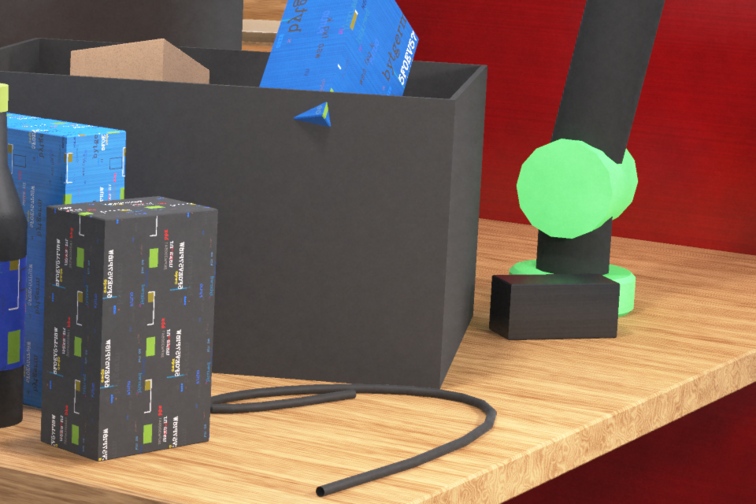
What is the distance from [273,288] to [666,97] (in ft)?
2.713

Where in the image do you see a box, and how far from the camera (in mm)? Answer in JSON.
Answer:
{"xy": [127, 326], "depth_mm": 1534}

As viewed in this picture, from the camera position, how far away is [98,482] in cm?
148.7

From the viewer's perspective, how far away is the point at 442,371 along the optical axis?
1.798 meters

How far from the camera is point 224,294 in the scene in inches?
70.62

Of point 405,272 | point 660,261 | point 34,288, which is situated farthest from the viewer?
point 660,261

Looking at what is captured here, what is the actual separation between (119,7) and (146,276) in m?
1.060

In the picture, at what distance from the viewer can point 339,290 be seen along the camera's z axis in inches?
70.16

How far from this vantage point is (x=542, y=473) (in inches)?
64.73

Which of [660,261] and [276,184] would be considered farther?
[660,261]

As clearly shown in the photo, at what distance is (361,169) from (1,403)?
1.097 feet

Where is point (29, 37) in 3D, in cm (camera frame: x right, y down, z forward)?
(-35.7, -22.0, 242.4)

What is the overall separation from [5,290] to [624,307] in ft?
2.266

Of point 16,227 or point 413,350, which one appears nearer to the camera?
point 16,227

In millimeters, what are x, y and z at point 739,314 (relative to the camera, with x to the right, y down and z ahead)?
(327, 57, 2143)

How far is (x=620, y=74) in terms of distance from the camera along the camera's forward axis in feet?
6.762

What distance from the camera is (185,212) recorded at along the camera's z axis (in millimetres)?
1554

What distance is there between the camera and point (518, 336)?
6.498ft
